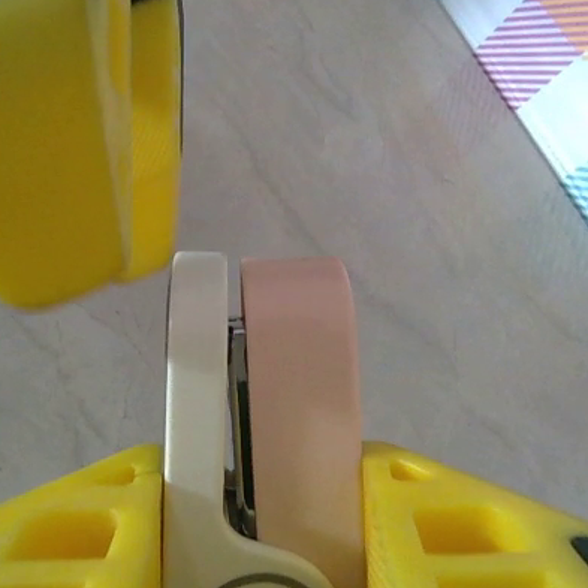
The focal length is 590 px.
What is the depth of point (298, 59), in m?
0.47
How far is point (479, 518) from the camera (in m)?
0.07
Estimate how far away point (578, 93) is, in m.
0.56
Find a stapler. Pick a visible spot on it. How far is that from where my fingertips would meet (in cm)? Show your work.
Where the fingertips would meet: at (255, 479), depth ~ 9.3 cm
Stapler: at (291, 376), depth ~ 8.1 cm
Forward = object depth - fingertip depth = 8.1 - 9.3 = -1.2 cm
Right of the fingertips ~ 0.5 cm
Down from the fingertips ~ -1.9 cm
Distance = sqrt(forward**2 + right**2 + down**2) = sqrt((-1.2)**2 + 0.5**2 + (-1.9)**2) = 2.3 cm
